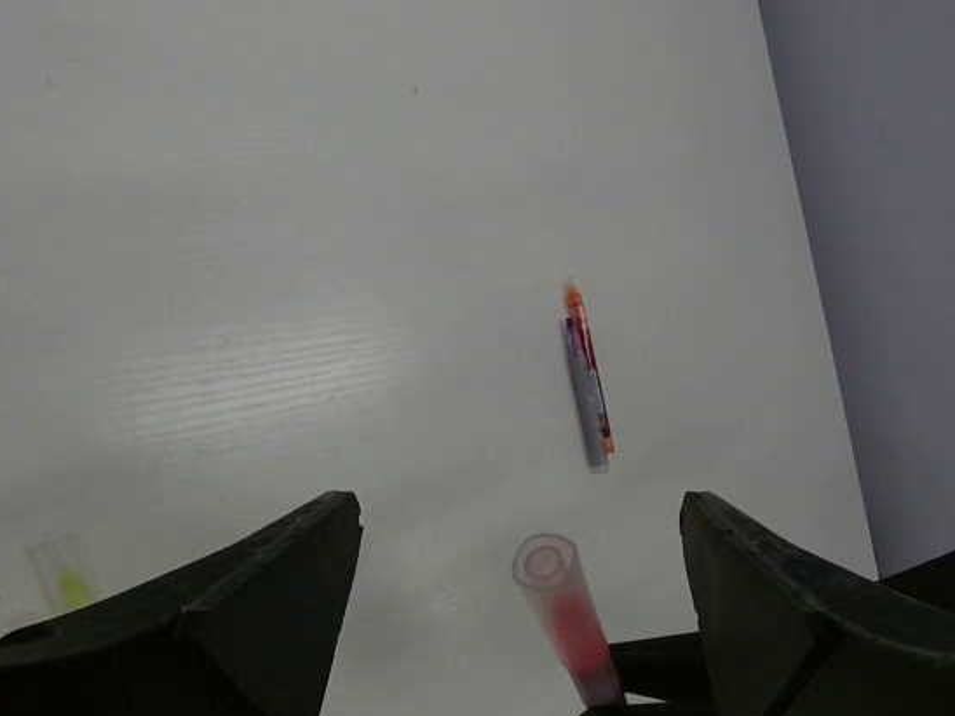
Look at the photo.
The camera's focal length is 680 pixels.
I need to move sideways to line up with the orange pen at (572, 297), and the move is 2.5 cm to the right.
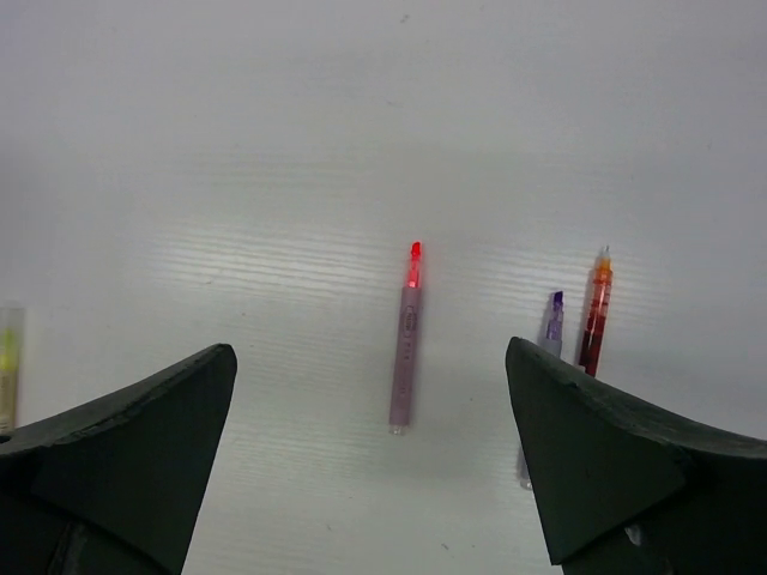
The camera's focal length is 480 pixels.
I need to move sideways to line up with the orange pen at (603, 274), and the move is 12.2 cm to the right.
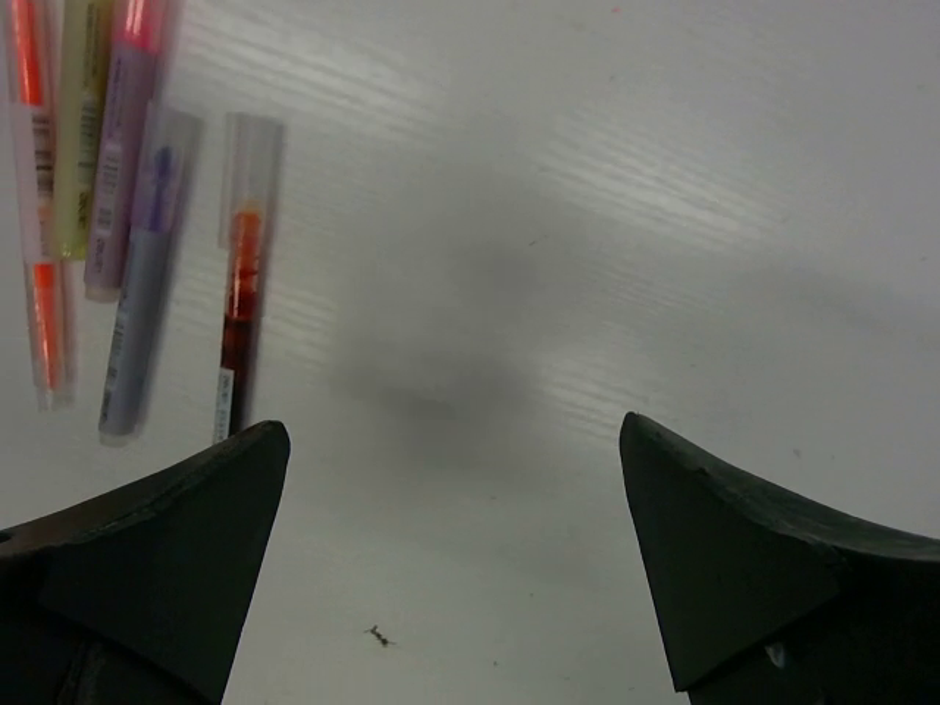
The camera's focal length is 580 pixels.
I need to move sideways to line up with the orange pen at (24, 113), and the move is 13.3 cm to the left.
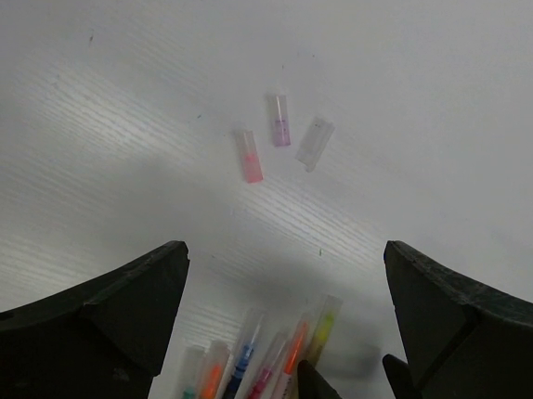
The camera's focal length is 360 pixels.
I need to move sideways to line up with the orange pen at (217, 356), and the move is 5.9 cm to the left.
